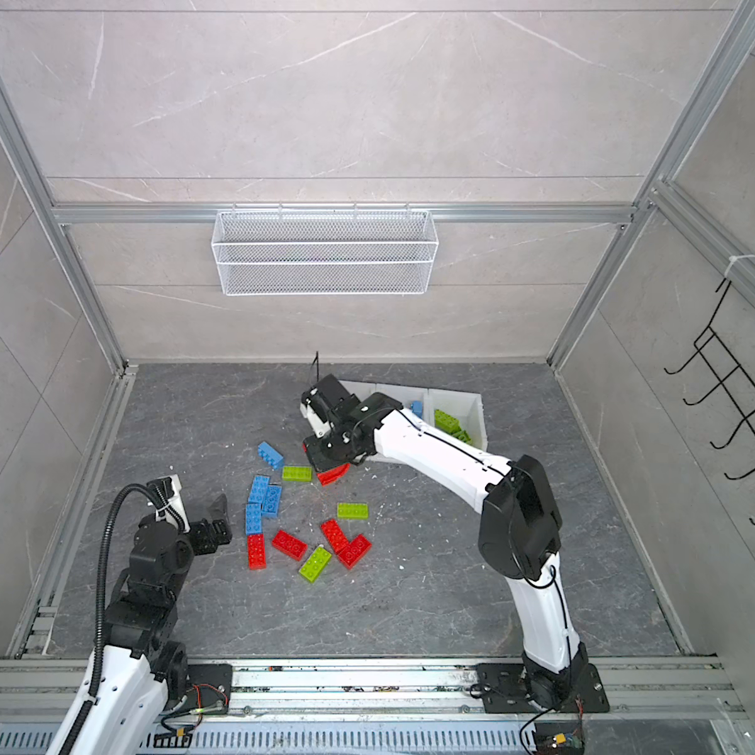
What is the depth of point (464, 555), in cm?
89.8
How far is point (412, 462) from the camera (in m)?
0.627
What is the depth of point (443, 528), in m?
0.938
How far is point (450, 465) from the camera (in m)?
0.572
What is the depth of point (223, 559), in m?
0.895
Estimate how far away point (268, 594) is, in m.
0.852
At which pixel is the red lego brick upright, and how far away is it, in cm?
(257, 545), 89.4 cm
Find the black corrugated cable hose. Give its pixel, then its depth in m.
(141, 486), 0.626 m
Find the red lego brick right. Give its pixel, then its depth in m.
(354, 550), 0.887 m
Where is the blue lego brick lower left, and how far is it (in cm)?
(254, 509), 93.9 cm
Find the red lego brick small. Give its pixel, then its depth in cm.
(292, 546), 89.1 cm
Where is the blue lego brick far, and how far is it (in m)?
(273, 457), 1.011 m
